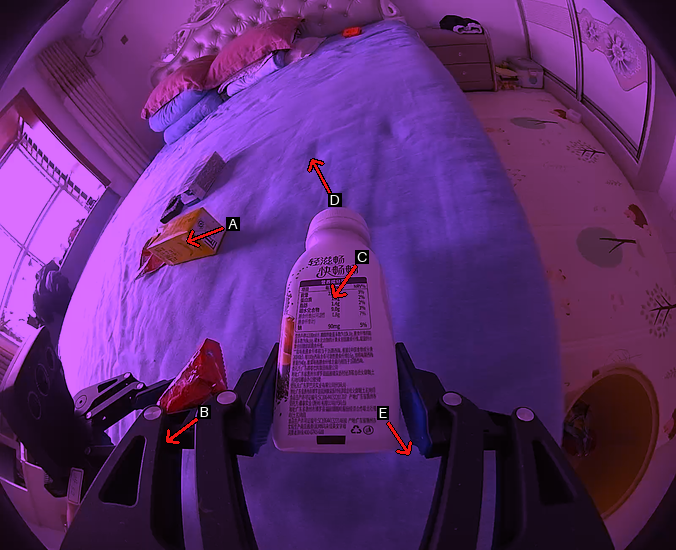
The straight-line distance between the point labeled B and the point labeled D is 32 centimeters.
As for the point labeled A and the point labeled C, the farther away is the point labeled A.
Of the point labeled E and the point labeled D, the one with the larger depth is the point labeled D.
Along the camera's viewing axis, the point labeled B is 6 centimeters out.
